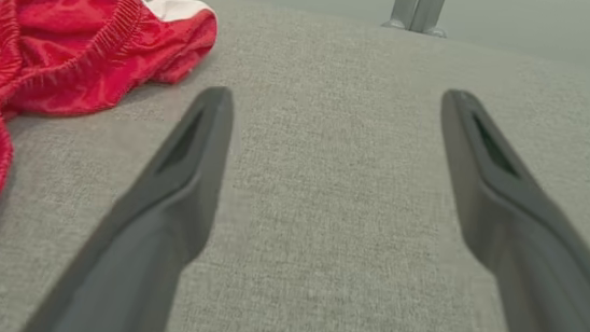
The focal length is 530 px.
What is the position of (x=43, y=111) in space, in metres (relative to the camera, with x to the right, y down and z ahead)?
(-0.130, -0.028, 0.276)

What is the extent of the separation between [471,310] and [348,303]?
0.176ft

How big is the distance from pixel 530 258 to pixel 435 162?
0.23 meters

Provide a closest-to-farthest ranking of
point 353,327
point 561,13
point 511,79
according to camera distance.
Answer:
point 353,327 → point 511,79 → point 561,13

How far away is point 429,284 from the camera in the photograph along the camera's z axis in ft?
0.79

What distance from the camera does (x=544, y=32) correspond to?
0.78 meters

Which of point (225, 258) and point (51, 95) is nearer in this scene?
point (225, 258)

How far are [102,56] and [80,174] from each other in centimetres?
6.9

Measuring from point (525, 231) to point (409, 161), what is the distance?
0.23 meters

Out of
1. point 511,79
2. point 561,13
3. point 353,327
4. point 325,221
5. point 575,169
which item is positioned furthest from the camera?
point 561,13

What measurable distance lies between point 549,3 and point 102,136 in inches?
27.85

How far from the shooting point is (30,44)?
28.0 centimetres

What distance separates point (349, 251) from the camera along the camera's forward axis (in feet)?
0.81

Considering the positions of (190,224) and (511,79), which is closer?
(190,224)

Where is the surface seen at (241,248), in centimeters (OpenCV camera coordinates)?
(-2.3, 3.5, 24.0)

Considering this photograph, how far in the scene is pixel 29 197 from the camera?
24.3 cm

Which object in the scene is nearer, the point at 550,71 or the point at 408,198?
the point at 408,198

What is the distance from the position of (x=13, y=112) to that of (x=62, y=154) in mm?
39

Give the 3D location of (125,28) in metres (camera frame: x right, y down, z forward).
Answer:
(-0.095, -0.077, 0.292)

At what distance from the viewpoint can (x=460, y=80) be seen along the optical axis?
384 mm

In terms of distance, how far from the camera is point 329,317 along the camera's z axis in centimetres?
22.3

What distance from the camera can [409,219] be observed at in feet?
0.88

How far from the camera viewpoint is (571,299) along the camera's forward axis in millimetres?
66
